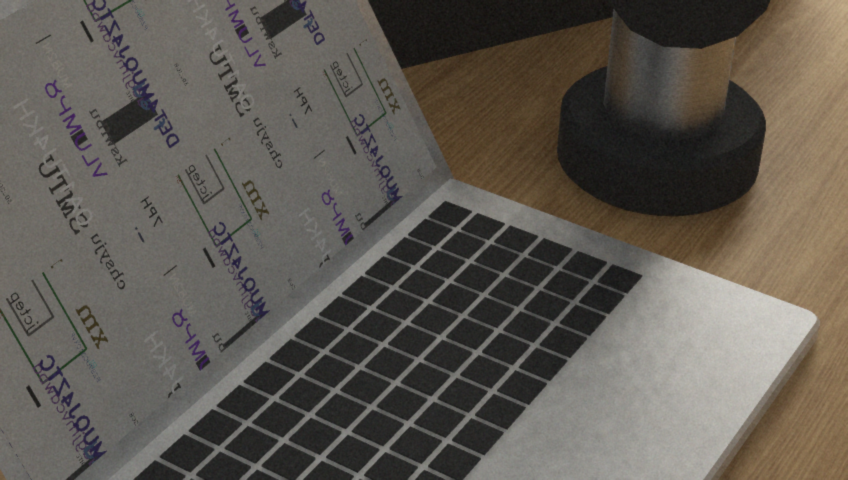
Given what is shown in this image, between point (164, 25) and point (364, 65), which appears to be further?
point (364, 65)

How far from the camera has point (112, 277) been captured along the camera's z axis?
69.5cm

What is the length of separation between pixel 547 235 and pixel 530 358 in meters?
0.10

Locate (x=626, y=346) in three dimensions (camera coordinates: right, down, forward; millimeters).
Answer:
(92, 48, 757)

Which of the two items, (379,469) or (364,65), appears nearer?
(379,469)

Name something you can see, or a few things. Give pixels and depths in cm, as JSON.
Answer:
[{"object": "laptop", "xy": [323, 275], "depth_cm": 78.6}]

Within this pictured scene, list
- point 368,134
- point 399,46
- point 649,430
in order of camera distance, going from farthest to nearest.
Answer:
point 399,46 > point 368,134 > point 649,430

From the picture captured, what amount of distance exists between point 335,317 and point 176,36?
0.478 ft

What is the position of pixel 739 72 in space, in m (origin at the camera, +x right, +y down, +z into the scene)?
(0.186, -0.099, 0.984)

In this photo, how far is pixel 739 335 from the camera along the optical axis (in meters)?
0.77

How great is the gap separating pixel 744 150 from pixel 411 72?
21.5 cm

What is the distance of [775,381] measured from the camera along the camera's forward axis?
74.1cm

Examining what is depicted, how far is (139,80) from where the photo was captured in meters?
0.72

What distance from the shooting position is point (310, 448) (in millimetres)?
695

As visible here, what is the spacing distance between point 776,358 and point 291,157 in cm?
24.1

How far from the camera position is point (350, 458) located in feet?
2.27

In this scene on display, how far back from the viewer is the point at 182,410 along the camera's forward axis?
71.2 centimetres

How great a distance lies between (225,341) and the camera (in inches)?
28.92
